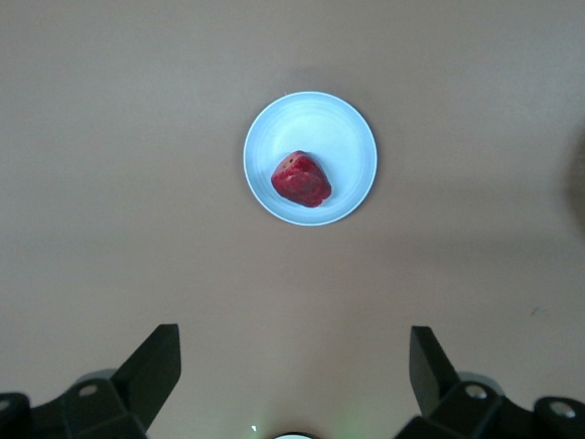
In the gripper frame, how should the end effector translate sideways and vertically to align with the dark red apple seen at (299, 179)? 1.8 centimeters left; 5.9 centimeters up
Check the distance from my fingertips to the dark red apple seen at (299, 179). 38.8 centimeters
